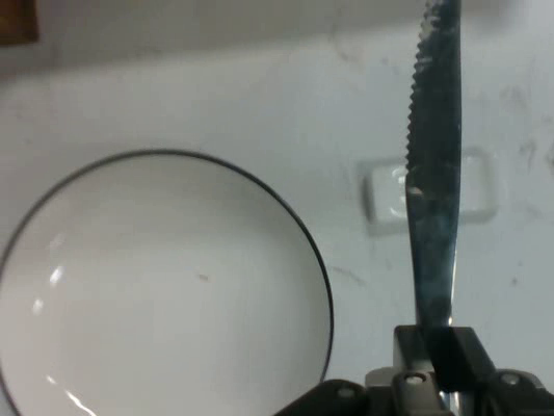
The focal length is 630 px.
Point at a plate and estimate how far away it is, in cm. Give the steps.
Pixel: (167, 302)
Opposite edges: (14, 409), (291, 209)
Span in pixels = √((291 - 14)² + (409 - 209)²) = 342 px
Actual span ≈ 18.1 cm
Distance = focal length × actual span / span in pixels = 630 × 18.1 / 342 = 33.3 cm
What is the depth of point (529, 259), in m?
0.356
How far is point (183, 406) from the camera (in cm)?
35.0
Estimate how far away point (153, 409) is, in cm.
35.0
